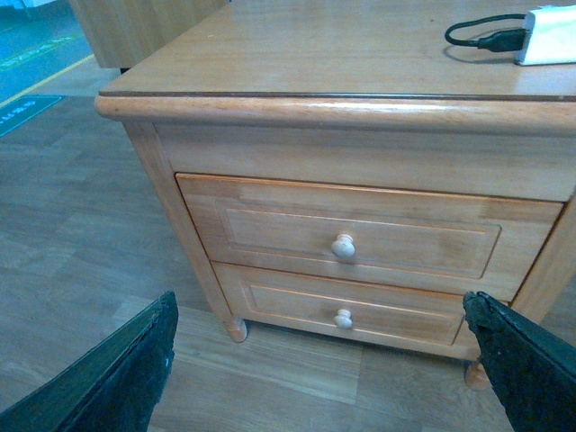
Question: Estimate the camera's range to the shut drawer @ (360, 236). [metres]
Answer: 0.385 metres or so.

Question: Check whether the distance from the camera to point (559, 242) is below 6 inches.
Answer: no

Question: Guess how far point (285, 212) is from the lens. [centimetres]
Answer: 38.9 centimetres from the camera.

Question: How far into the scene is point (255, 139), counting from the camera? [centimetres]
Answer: It's roughly 33.2 centimetres from the lens.

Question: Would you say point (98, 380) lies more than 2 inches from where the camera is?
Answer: yes

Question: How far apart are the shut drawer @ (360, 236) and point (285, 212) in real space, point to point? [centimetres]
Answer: Approximately 8.4 centimetres.

